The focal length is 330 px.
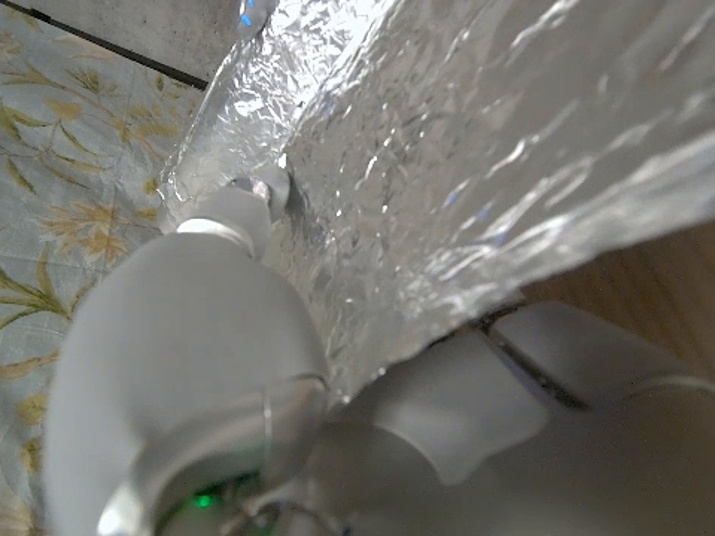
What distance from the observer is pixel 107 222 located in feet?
1.468

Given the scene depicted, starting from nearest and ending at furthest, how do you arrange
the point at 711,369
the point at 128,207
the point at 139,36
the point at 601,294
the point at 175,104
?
the point at 711,369, the point at 601,294, the point at 128,207, the point at 175,104, the point at 139,36

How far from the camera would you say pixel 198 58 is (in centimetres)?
74.7

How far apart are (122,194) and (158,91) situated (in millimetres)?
244

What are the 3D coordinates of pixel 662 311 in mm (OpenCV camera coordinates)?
(120, 16, 137)

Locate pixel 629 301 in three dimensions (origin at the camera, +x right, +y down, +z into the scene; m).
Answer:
(0.114, 0.013, 0.145)

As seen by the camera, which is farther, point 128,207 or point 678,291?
point 128,207

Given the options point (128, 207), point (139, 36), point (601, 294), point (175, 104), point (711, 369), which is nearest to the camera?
point (711, 369)

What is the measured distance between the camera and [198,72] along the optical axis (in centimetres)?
76.8

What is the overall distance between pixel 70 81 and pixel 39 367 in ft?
1.446

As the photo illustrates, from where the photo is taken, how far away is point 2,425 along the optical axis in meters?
0.284

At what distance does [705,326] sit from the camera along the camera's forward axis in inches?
5.00

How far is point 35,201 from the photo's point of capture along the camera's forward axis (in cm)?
40.1

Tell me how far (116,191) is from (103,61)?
26.3 cm

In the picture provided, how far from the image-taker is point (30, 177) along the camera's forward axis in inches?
16.25

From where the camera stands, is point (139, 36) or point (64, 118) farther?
point (139, 36)

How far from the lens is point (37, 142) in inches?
17.54

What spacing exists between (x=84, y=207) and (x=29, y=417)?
25.6 cm

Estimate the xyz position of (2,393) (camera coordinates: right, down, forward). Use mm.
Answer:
(-335, 109, 294)

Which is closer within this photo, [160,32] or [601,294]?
[601,294]

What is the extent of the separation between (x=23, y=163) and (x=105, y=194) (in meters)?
0.092

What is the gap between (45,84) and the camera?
0.491 metres

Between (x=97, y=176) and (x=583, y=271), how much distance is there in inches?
23.41
